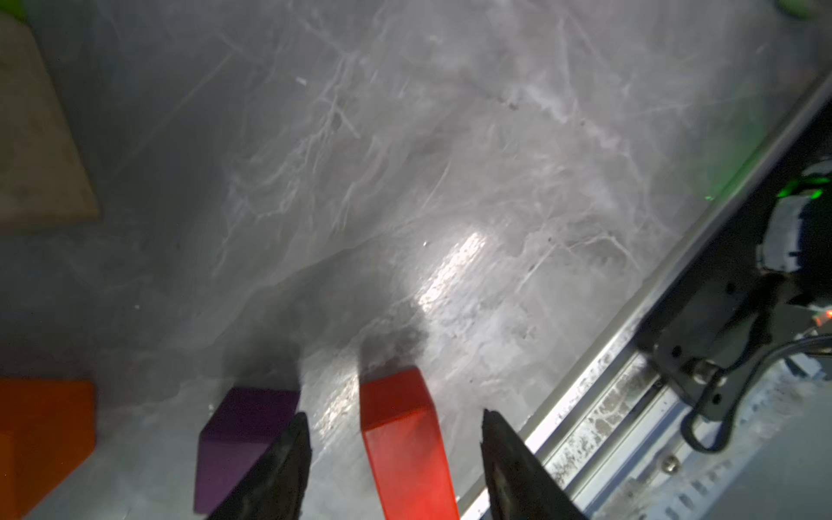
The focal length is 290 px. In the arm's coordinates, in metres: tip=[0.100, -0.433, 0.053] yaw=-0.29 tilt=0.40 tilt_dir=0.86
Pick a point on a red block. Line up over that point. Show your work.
Red block: pixel (400, 423)
Spot straight below the gripper: (397, 387)
Offset right in the picture: about -0.001 m
Offset up in the picture: about -0.008 m
Picture right, in the arm's axes = (cos(yaw), sin(yaw)) = (cos(-0.29), sin(-0.29)) = (0.958, -0.286)
Picture up, in the arm's axes = (-sin(yaw), cos(yaw)) = (0.286, 0.958)
Move = offset right * picture right + offset up * picture up = -0.001 * (0.958, -0.286) + (-0.008) * (0.286, 0.958) = (-0.003, -0.007) m
Target = tip + move = (0.100, -0.433) + (-0.003, -0.007) = (0.097, -0.440) m
Length of the move = sqrt((-0.003)^2 + (-0.007)^2) = 0.008 m
Already lined up (within 0.02 m)? 0.008 < 0.02, so yes
